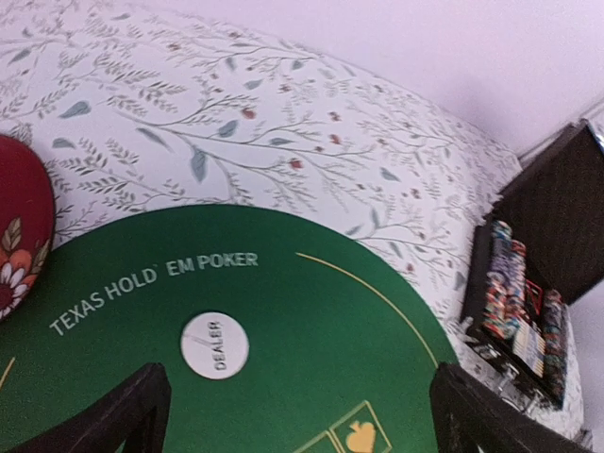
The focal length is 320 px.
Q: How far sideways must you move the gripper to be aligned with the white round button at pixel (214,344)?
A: left 5.9 cm
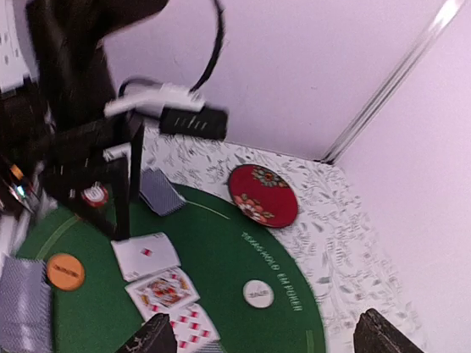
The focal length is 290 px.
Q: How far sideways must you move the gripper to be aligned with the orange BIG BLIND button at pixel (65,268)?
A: left 25.1 cm
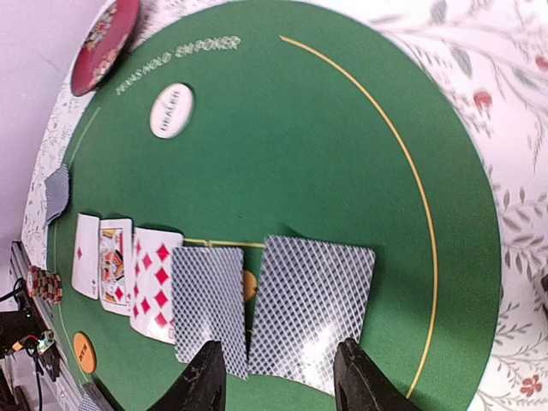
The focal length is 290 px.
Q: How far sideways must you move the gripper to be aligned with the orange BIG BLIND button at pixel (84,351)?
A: left 21.6 cm
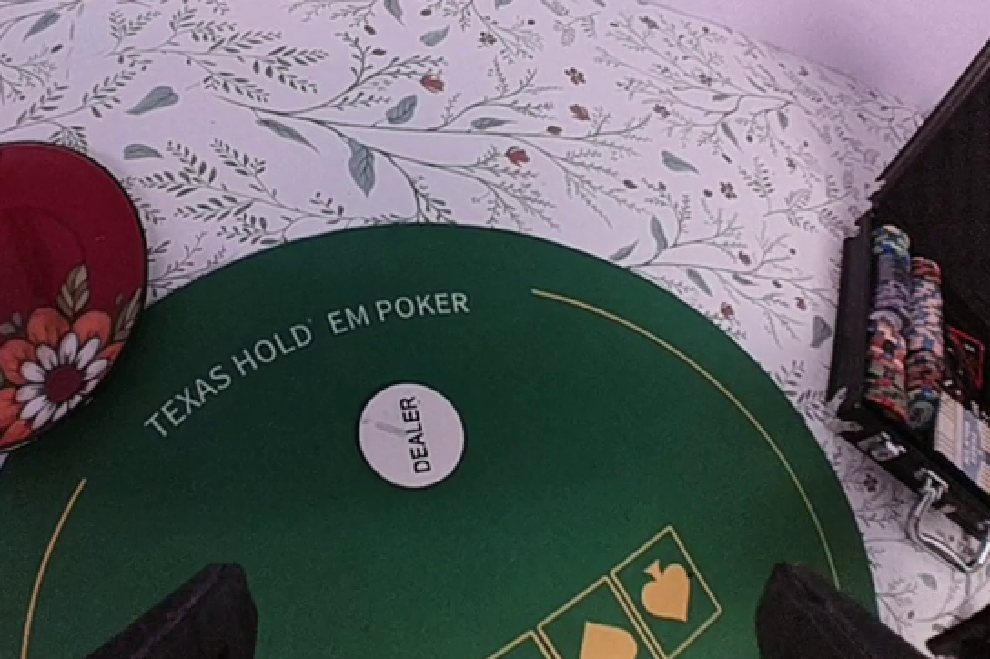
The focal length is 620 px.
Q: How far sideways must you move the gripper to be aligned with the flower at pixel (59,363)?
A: left 19.0 cm
